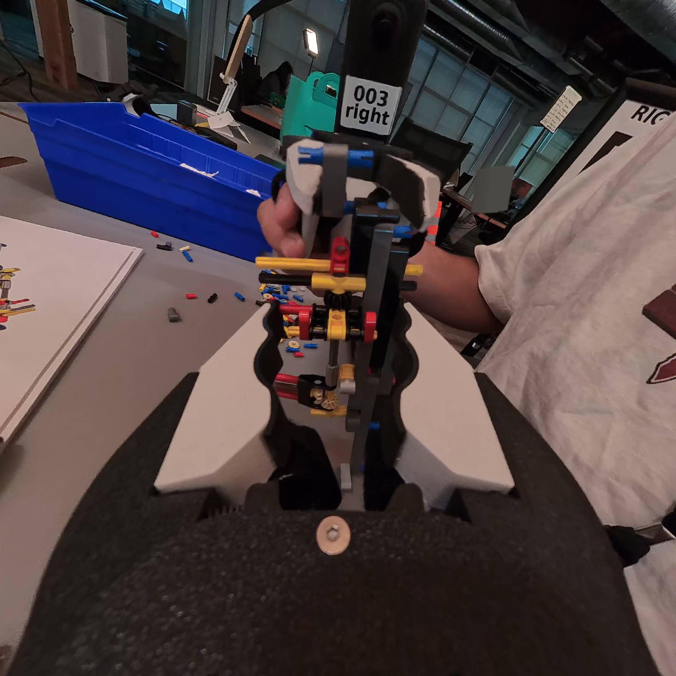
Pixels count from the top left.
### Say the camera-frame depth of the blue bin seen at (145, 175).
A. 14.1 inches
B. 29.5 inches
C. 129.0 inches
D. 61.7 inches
A. 14.1 inches

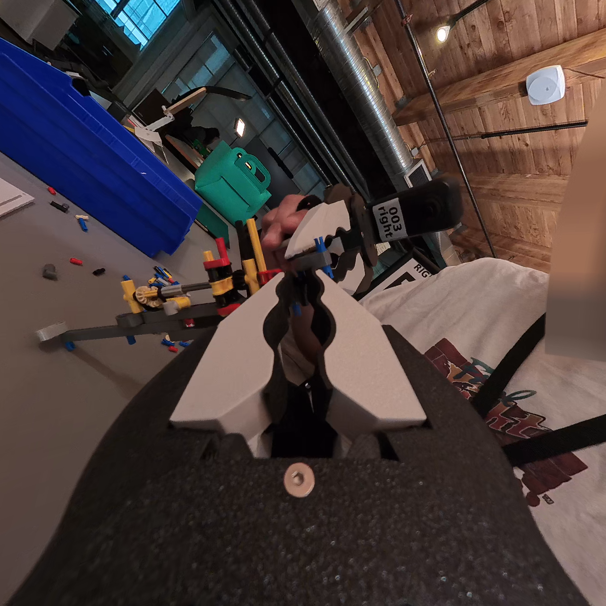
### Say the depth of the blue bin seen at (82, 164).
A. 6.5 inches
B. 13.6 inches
B. 13.6 inches

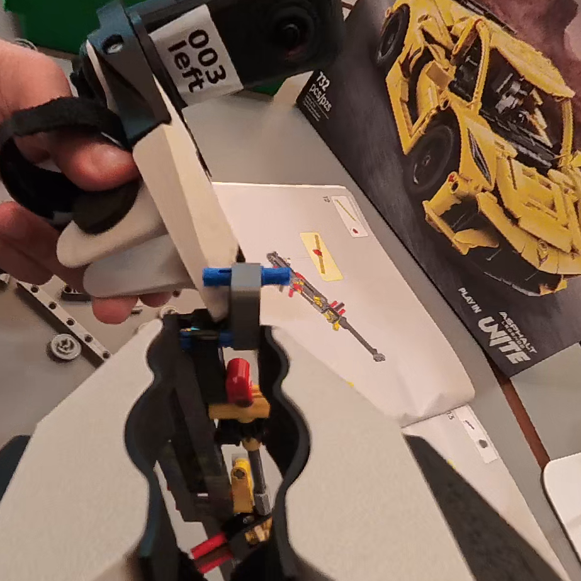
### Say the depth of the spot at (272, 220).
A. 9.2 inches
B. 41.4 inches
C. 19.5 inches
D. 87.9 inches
C. 19.5 inches

